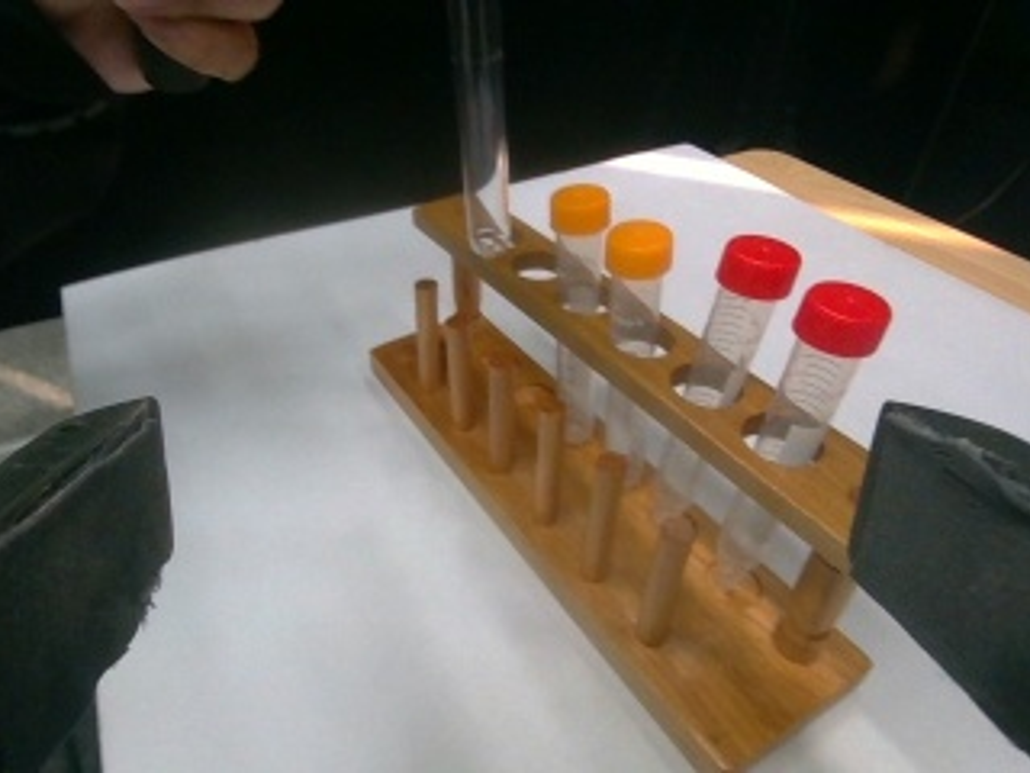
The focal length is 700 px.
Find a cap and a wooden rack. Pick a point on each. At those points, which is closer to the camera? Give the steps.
Cap: at (841, 317), depth: about 17.3 cm
Wooden rack: at (735, 661), depth: about 22.6 cm
Comparison: 17.3 < 22.6
Closer to the camera: cap
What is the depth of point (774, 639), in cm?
23.0
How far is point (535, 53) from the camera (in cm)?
123.0
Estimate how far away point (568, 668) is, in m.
0.243
